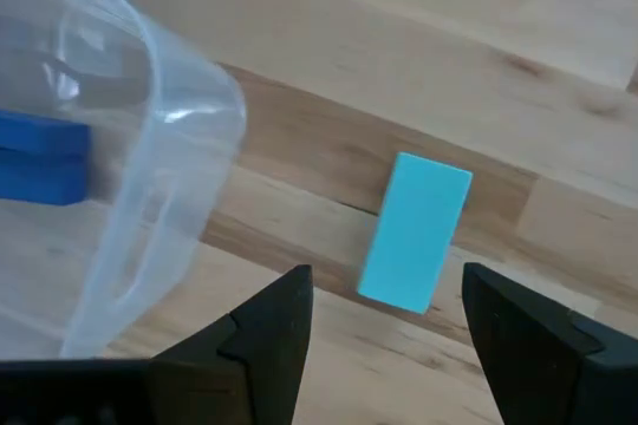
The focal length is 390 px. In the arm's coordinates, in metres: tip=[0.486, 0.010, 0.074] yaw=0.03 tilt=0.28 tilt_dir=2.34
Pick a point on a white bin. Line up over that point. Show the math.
White bin: at (77, 265)
Spot straight below the gripper: (404, 242)
Gap right in the picture ≈ -0.178 m
Gap up in the picture ≈ -0.025 m
Picture right, in the arm's axes = (cos(yaw), sin(yaw)) = (cos(0.03), sin(0.03)) = (1.000, 0.030)
Picture up, in the arm's axes = (-sin(yaw), cos(yaw)) = (-0.030, 1.000)
Move = gap right * picture right + gap up * picture up = -0.178 * (1.000, 0.030) + (-0.025) * (-0.030, 1.000) = (-0.177, -0.030) m
Target = tip + move = (0.486, 0.010) + (-0.177, -0.030) = (0.309, -0.020) m
Distance to move = sqrt((-0.177)^2 + (-0.030)^2) = 0.180 m
Lined up to begin with (within 0.02 m)? 0.180 >= 0.02, so no
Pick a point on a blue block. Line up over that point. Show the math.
Blue block: at (428, 188)
Spot straight below the gripper: (404, 242)
Gap right in the picture ≈ 0.009 m
Gap up in the picture ≈ 0.022 m
Picture right, in the arm's axes = (cos(yaw), sin(yaw)) = (cos(0.03), sin(0.03)) = (1.000, 0.030)
Picture up, in the arm's axes = (-sin(yaw), cos(yaw)) = (-0.030, 1.000)
Move = gap right * picture right + gap up * picture up = 0.009 * (1.000, 0.030) + 0.022 * (-0.030, 1.000) = (0.008, 0.022) m
Target = tip + move = (0.486, 0.010) + (0.008, 0.022) = (0.494, 0.032) m
Distance to move = sqrt(0.008^2 + 0.022^2) = 0.023 m
Lined up to begin with (within 0.02 m)? 0.023 >= 0.02, so no
